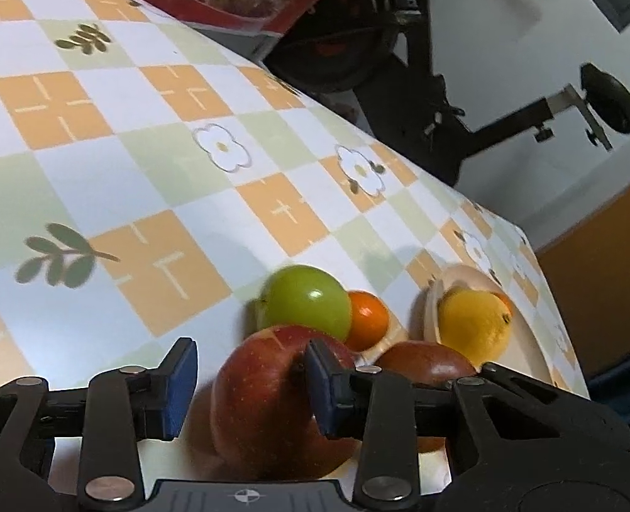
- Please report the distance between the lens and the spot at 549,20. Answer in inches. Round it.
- ~48 inches.
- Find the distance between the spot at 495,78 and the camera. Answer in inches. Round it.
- ~53 inches.
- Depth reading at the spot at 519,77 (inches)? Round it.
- ~52 inches.
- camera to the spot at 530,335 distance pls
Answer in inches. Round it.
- ~17 inches.
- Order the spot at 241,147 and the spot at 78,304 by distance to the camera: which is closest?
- The spot at 78,304.
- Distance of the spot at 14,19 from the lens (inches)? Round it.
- ~9 inches.
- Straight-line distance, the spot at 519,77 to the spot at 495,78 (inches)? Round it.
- ~3 inches.
